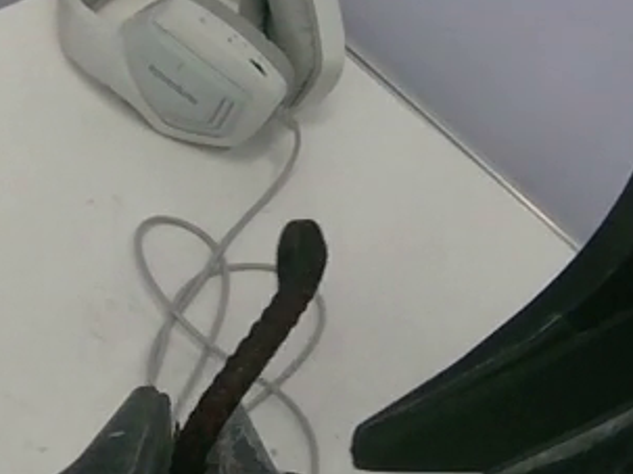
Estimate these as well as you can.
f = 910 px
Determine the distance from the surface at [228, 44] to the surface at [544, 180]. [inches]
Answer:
12.6 in
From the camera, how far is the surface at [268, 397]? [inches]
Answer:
21.1 in
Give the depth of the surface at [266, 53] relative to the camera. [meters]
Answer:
0.590 m
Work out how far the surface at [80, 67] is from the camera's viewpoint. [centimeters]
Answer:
63.8 cm
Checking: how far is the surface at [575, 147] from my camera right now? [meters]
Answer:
0.743 m
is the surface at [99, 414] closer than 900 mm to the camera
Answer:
yes
